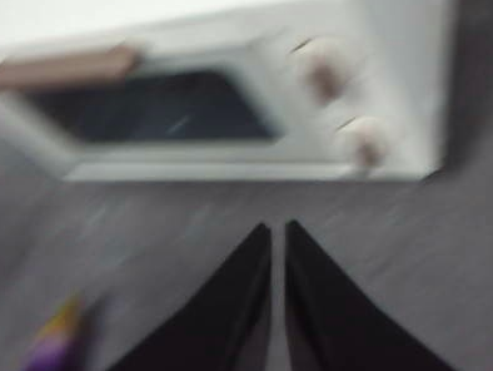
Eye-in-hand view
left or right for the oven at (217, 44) left
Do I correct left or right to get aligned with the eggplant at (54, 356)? left
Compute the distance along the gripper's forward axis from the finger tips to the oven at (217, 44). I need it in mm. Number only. 219
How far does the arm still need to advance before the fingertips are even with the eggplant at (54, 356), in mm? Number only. 233
